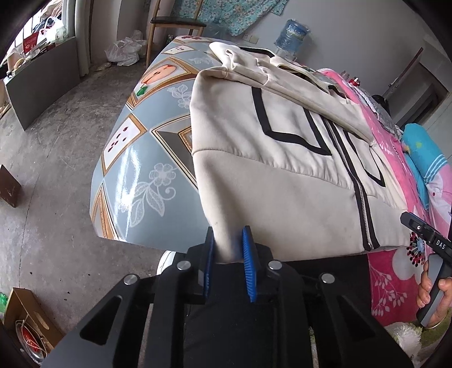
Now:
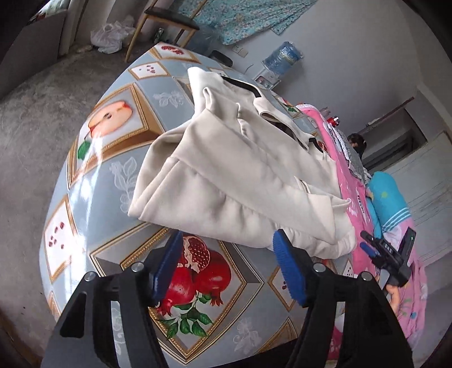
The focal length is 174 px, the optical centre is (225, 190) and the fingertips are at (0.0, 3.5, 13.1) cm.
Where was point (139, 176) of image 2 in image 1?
[194, 88]
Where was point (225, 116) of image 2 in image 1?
[247, 64]
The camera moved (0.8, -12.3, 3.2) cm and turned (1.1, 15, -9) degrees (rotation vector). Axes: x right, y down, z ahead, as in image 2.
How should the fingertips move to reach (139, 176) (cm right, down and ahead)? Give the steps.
In image 1: (194, 88)
Lens distortion: too large to triangulate
Estimated depth ≈ 14.7 cm
Right of the camera ≈ -8.0 cm
Down from the camera ≈ -1.3 cm
From the fingertips = (right, down, depth) − fingertips = (-8.0, -1.3, 14.7) − (0.0, 3.5, 13.1) = (-8.0, -4.8, 1.6) cm
If I closed now, would that point be between the fingertips? no
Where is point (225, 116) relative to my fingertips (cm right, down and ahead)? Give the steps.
In image 1: (247, 64)
Lens distortion: too large to triangulate
Estimated depth ≈ 24.8 cm
Right of the camera ≈ 0.0 cm
Down from the camera ≈ -11.3 cm
From the fingertips = (right, down, depth) − fingertips = (0.0, -11.3, 24.8) − (0.0, 3.5, 13.1) = (0.0, -14.8, 11.7) cm
If I closed now, would that point be between the fingertips? no
